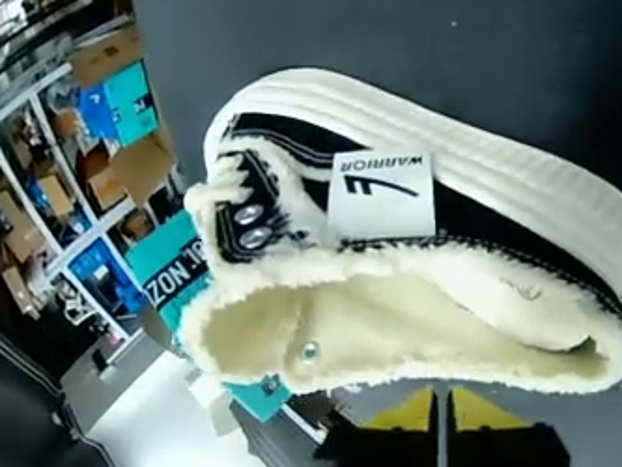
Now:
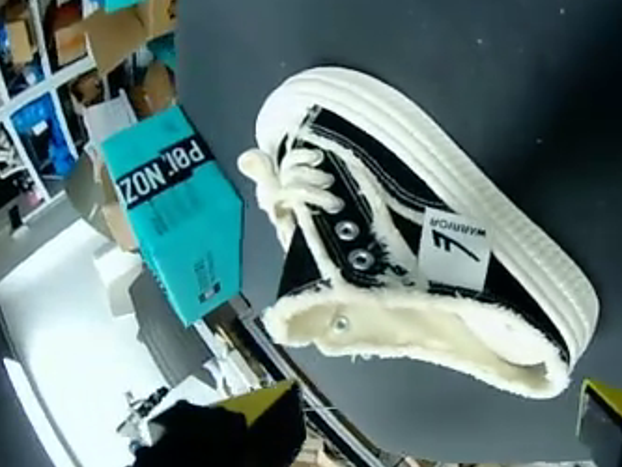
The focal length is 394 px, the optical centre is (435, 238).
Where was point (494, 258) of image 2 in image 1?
[446, 189]
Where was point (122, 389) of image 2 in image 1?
out of view
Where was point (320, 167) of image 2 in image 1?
[238, 168]
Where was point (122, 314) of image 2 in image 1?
[227, 433]
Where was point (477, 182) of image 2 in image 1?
[414, 115]
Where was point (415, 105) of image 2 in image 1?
[329, 70]
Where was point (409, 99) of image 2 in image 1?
[323, 68]
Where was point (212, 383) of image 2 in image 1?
out of view
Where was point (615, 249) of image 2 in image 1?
[619, 108]
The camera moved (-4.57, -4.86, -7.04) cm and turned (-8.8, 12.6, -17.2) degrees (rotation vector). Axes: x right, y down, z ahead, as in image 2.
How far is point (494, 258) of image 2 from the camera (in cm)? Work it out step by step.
In image 1: (446, 189)
Lens distortion: small
Corrected for the turn = (446, 189) rotated by (8.8, -12.6, 17.2) degrees = (383, 118)
Disparity in y = 118 - 258 = -140 px
Pixels from centre = 118 - 238 = -120 px
Depth = (focal length * move down - pixels from centre * move ahead) / disparity = (394 * (-4.86) - (-120) * (-7.04)) / (-140) = (-1914.84 - 844.8) / (-140) = -2759.64 / (-140) = 19.7 cm
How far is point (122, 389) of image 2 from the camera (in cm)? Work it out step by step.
In image 1: out of view, so can't triangulate
Depth ~ 225.1 cm
